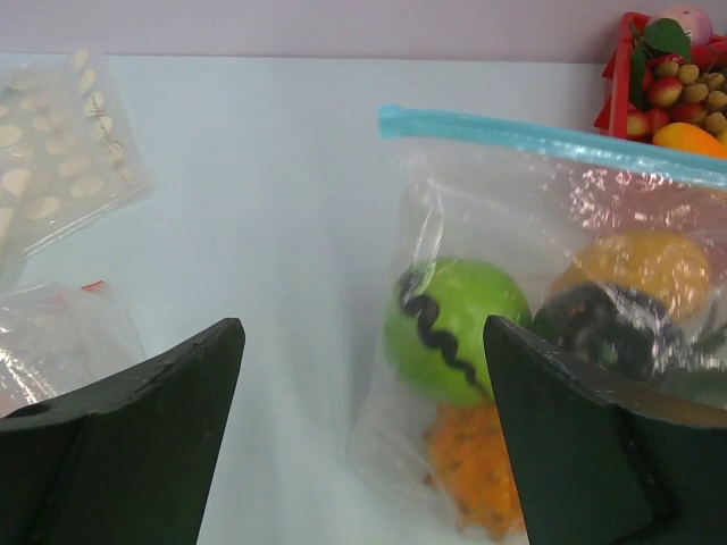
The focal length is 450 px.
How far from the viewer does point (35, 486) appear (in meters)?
0.058

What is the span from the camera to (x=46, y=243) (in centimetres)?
42.6

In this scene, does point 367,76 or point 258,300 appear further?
point 367,76

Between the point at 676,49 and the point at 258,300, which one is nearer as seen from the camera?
the point at 258,300

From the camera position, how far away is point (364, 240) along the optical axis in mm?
449

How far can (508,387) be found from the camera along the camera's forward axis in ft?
0.420

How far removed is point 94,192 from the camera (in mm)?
469

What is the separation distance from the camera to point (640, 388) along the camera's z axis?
0.088m

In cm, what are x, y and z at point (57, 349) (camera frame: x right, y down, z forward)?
(-23.4, 5.5, 33.2)

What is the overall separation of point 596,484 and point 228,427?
314mm

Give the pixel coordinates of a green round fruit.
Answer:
(453,329)

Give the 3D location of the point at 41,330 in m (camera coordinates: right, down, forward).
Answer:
(-0.249, 0.042, 0.335)

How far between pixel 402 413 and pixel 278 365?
0.357 feet

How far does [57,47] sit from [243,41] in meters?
0.248

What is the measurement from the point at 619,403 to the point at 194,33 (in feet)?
2.298

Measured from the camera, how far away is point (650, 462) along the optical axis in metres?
0.064

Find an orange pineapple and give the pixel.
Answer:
[484,467]

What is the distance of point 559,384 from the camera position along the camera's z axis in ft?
0.308

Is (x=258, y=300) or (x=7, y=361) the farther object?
(x=258, y=300)
